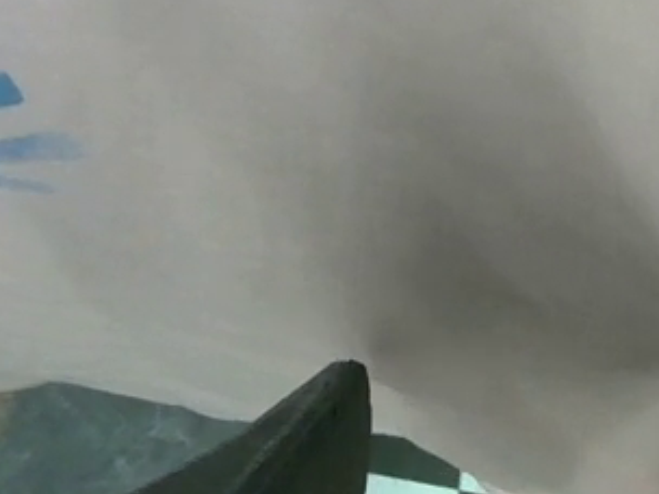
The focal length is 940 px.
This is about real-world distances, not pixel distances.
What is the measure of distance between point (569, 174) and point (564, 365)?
3.9cm

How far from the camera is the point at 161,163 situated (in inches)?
5.78

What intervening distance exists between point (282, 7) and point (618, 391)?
0.082m

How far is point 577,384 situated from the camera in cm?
15.5

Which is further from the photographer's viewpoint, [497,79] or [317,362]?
[317,362]

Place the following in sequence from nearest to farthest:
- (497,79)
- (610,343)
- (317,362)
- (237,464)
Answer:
1. (237,464)
2. (497,79)
3. (610,343)
4. (317,362)

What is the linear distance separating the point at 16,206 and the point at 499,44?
0.273 ft

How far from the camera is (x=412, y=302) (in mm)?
153

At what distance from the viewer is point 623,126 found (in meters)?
0.122

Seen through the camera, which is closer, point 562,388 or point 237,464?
point 237,464

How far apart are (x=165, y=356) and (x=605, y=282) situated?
83 mm

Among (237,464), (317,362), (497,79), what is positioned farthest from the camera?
(317,362)

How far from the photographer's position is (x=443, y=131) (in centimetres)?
13.1

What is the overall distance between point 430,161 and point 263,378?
0.198 ft

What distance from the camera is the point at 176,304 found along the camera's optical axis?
167 millimetres

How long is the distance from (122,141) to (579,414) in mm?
87

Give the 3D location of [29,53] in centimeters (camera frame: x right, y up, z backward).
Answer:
(-4.0, 2.7, -14.3)

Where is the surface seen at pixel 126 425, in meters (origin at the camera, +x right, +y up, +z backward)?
(-0.067, -0.062, -0.346)

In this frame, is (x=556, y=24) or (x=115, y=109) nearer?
(x=556, y=24)

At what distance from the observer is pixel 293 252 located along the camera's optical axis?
0.494 feet

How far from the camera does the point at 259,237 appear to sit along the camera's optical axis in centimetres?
15.0

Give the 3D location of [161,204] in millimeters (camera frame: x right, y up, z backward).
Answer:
(-24, 6, -151)

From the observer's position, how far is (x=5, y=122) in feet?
0.496
